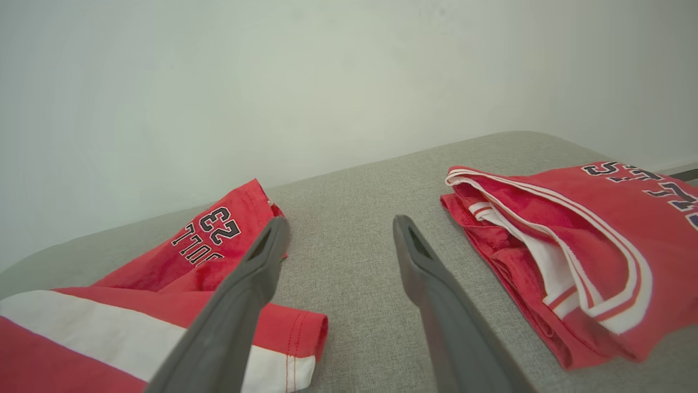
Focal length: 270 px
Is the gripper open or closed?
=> The gripper is open.
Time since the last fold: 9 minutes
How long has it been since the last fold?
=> 9 minutes
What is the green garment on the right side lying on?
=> The garment on the right is red, not green, and it is lying on a grey fabric surface.
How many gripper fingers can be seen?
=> Two fingers
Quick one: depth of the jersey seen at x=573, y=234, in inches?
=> Around 7.2 inches
